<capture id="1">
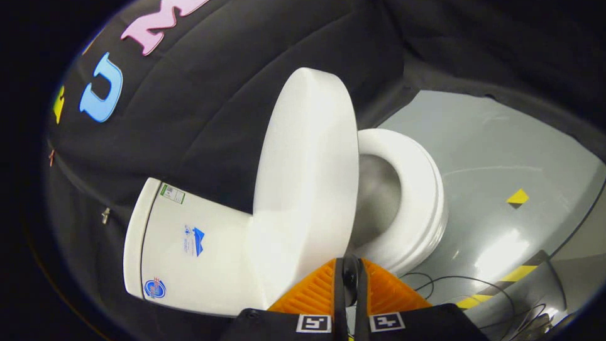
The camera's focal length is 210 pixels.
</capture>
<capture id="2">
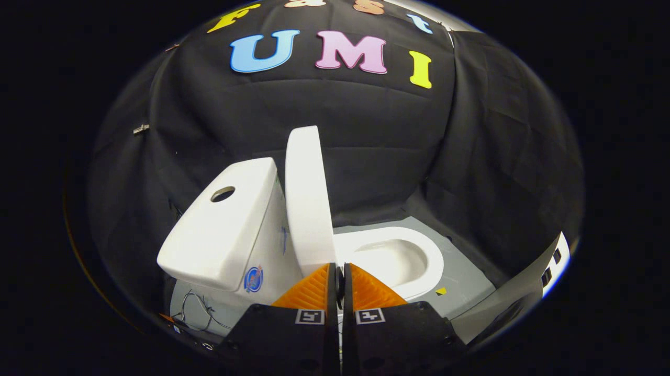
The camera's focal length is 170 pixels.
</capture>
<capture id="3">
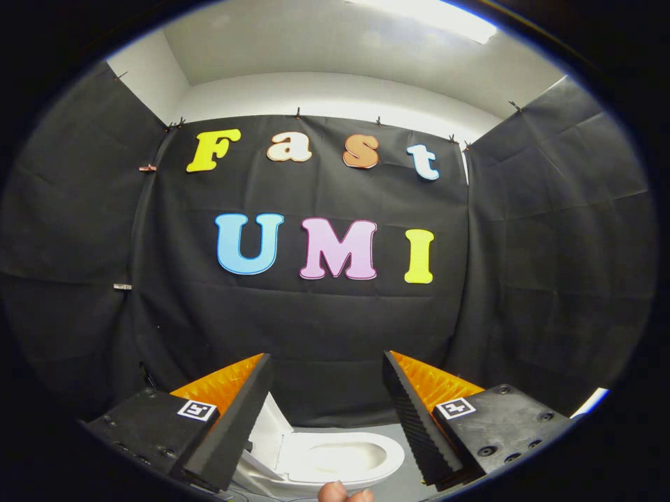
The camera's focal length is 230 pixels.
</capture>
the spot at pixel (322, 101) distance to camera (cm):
130
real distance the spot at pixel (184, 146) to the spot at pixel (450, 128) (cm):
196
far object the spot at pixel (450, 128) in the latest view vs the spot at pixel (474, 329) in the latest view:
spot at pixel (450, 128) in the latest view
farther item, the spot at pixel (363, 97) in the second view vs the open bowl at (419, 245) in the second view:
spot at pixel (363, 97) in the second view
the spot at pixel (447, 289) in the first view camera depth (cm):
36
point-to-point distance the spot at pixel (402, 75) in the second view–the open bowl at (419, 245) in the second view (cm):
93
